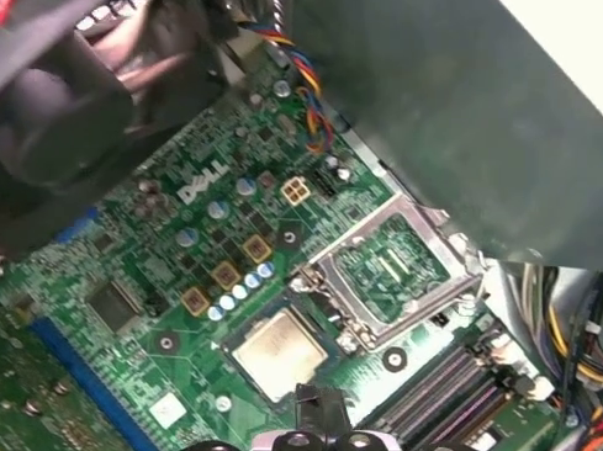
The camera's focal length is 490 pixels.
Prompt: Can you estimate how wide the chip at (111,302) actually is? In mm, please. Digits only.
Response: 22

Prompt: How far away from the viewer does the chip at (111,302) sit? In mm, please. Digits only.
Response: 226

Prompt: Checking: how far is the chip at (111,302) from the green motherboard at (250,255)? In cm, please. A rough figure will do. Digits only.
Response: 7

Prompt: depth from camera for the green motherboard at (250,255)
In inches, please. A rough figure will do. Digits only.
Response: 9

